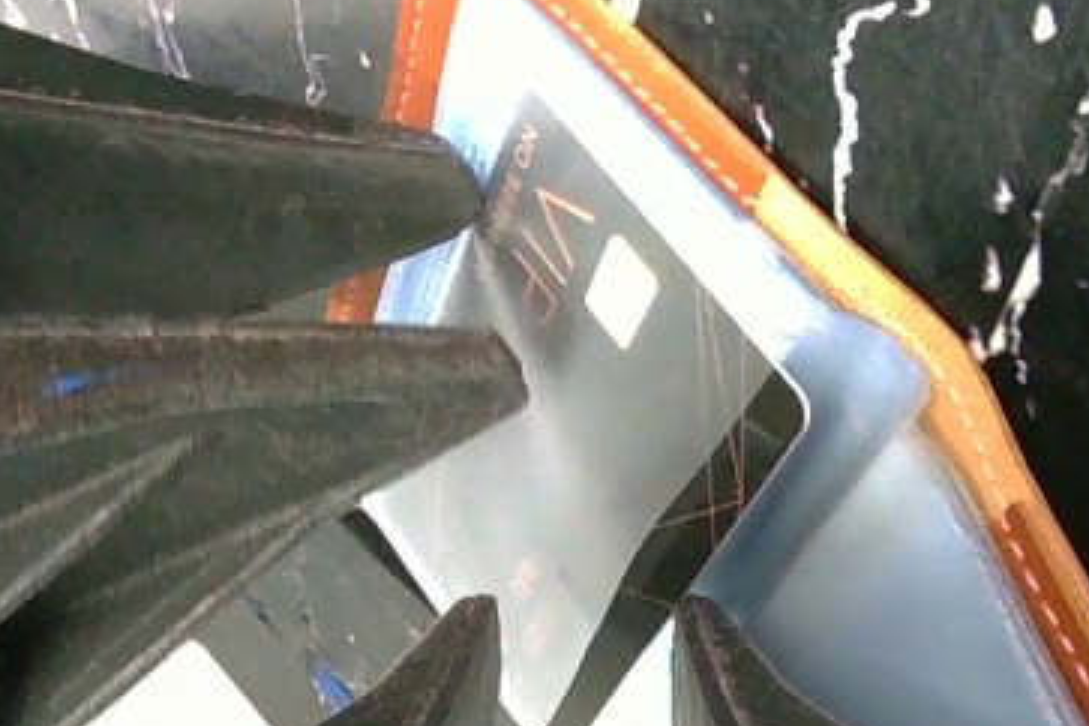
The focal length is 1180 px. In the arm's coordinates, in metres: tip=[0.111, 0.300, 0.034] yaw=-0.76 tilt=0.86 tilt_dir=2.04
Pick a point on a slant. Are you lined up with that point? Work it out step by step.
Slant: at (628, 367)
Spot straight below the gripper: (625, 598)
Offset right in the image: about -0.002 m
Offset up in the image: about 0.033 m
Image right, in the arm's axes = (cos(yaw), sin(yaw)) = (cos(-0.76), sin(-0.76)) = (0.725, -0.689)
Image up, in the arm's axes = (-sin(yaw), cos(yaw)) = (0.689, 0.725)
Move = offset right * image right + offset up * image up = -0.002 * (0.725, -0.689) + 0.033 * (0.689, 0.725) = (0.021, 0.025) m
Target = tip + move = (0.111, 0.300) + (0.021, 0.025) = (0.132, 0.325) m
Length of the move = sqrt(0.021^2 + 0.025^2) = 0.033 m
Lined up (within 0.02 m)? 0.033 >= 0.02, so no
